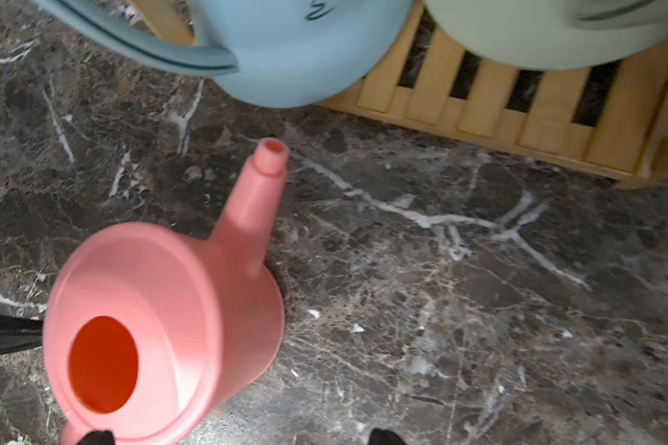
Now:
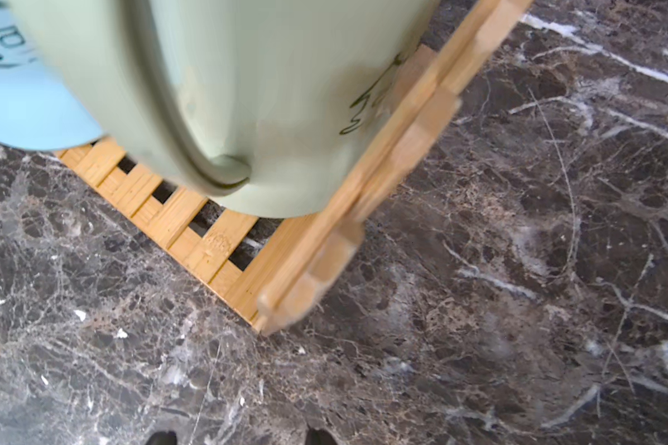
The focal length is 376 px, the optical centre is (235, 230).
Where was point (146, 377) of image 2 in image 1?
[390, 367]
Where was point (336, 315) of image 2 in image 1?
[608, 292]
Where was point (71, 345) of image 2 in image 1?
[312, 341]
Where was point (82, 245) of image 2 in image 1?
[302, 249]
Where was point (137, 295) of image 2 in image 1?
[366, 291]
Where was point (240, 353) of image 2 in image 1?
[491, 341]
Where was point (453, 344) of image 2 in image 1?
out of view
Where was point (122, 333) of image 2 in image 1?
[358, 327]
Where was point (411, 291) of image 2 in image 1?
out of view
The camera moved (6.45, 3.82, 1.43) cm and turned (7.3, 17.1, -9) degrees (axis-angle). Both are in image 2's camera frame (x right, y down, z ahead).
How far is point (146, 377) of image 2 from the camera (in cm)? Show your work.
Match in image 1: (390, 367)
Lens distortion: small, but non-square pixels can throw off triangulation
Estimated depth ≈ 22.7 cm
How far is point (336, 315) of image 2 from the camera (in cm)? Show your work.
Match in image 1: (608, 292)
Lens distortion: small
Corrected for the turn = (608, 292) rotated by (-7.3, -17.1, 9) degrees = (426, 366)
Disparity in x = 426 - 336 = 90 px
Pixels from centre = 426 - 235 = 191 px
Depth = (focal length * move right - pixels from centre * move ahead) / disparity = (376 * 6.45 - 191 * 1.43) / 90 = (2425.2 - 273.13) / 90 = 2152.07 / 90 = 23.9 cm
